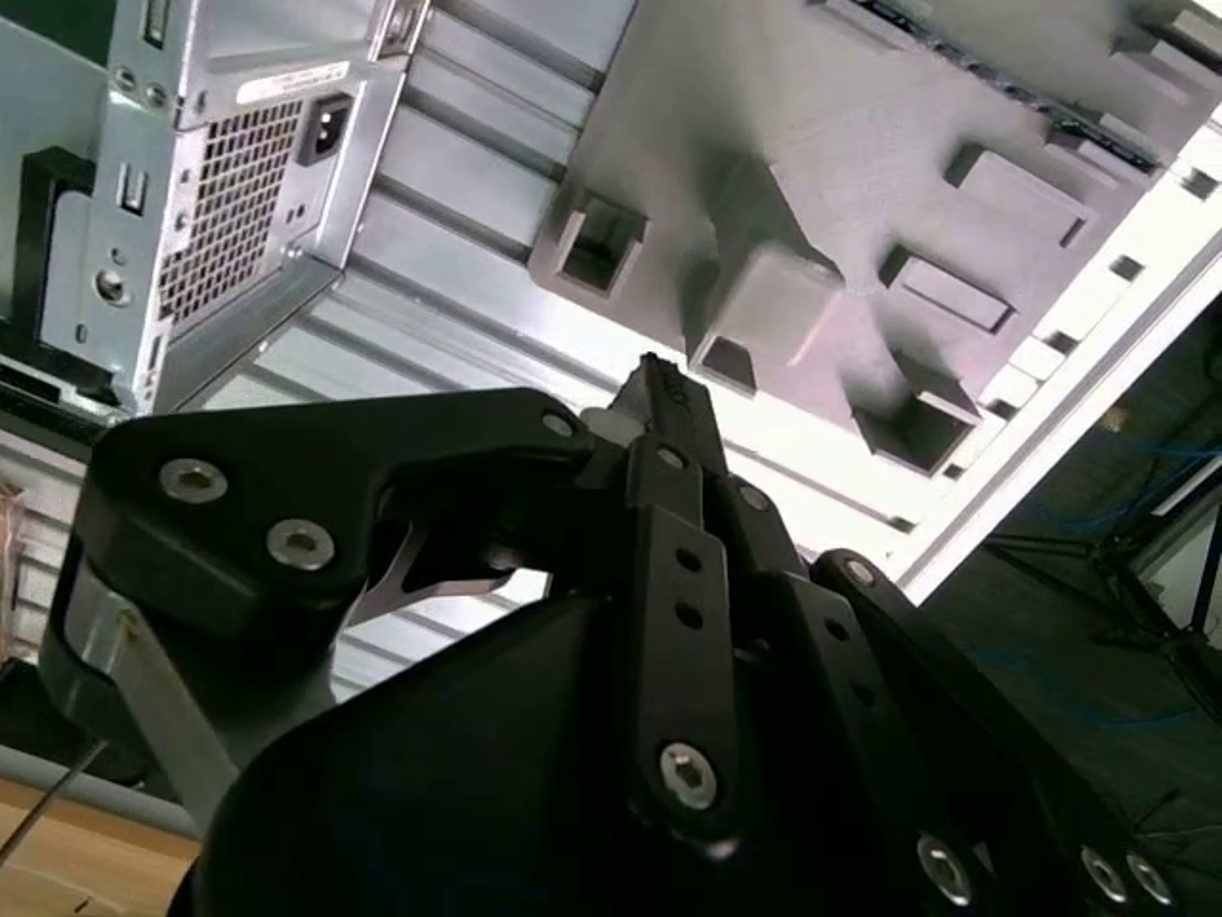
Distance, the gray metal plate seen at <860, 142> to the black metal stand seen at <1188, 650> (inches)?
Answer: 43.1
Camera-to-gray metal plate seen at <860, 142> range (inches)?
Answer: 12.0
